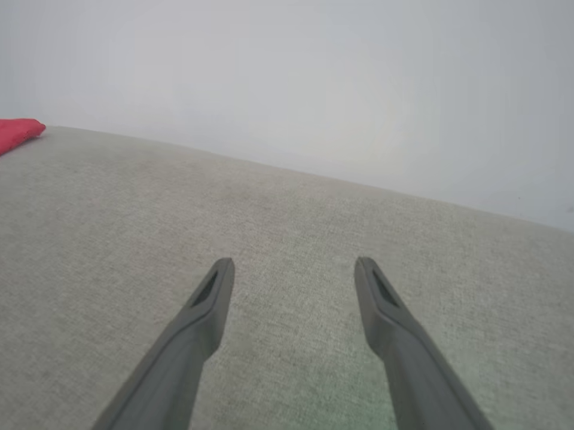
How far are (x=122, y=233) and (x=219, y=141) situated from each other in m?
0.33

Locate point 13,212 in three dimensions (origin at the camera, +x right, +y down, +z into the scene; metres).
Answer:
(-0.222, -0.002, 0.231)

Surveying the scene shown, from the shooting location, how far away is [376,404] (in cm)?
12.0

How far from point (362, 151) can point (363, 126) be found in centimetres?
3.5

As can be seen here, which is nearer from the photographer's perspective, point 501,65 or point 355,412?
point 355,412

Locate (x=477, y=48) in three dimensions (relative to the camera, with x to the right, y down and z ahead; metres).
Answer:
(0.214, -0.187, 0.324)

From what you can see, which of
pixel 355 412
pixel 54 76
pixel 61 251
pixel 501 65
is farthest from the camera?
pixel 54 76

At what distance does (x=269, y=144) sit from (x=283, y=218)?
27.8 centimetres

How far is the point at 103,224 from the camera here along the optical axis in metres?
0.22

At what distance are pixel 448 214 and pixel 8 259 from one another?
0.31m

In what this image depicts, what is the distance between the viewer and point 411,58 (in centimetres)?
35.1

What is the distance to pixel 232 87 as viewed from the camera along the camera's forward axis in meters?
0.45

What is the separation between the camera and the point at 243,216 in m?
0.23

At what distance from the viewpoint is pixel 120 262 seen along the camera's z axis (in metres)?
0.18

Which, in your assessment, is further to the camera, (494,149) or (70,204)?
(494,149)

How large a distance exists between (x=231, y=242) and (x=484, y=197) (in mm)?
369

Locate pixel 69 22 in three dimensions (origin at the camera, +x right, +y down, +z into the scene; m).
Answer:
(-0.380, -0.336, 0.494)

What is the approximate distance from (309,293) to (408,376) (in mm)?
102

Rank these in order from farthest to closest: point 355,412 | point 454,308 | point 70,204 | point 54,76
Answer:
point 54,76 → point 70,204 → point 454,308 → point 355,412

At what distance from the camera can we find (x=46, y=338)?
0.469 ft

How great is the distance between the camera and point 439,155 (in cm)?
39.5

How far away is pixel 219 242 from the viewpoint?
0.20m

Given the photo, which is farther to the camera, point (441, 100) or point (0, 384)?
point (441, 100)
